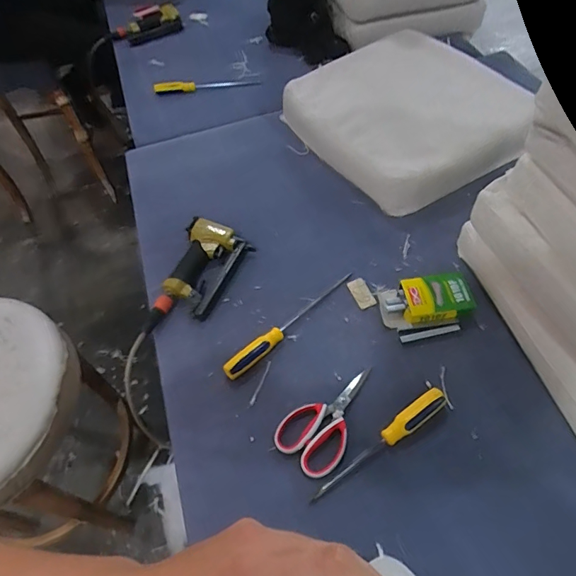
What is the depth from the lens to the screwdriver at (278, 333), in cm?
75.5
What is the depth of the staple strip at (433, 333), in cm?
73.3
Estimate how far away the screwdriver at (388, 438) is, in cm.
63.0
